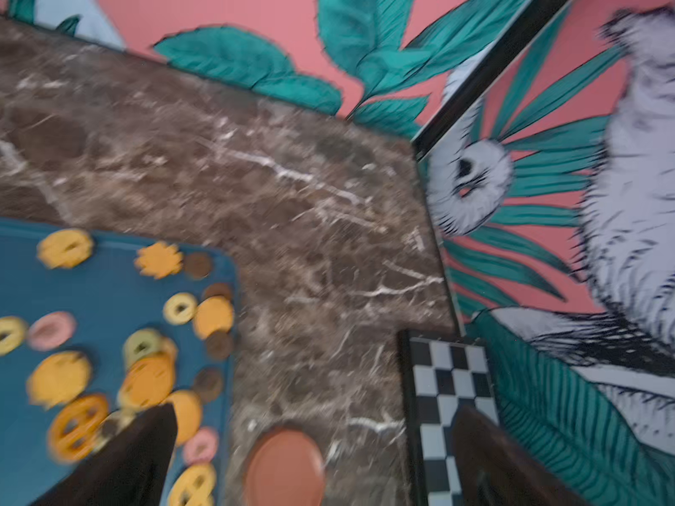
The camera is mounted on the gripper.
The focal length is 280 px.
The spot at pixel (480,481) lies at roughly 0.08 m from the camera.
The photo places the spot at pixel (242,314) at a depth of 0.33 m.
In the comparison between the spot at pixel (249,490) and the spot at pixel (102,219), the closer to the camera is the spot at pixel (249,490).
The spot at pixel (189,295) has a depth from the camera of 0.30 m.
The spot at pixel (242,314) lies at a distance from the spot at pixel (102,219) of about 0.19 m.
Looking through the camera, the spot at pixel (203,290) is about 0.31 m away.
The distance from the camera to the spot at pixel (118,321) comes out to 0.26 m.
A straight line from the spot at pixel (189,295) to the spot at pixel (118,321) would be 0.07 m long.
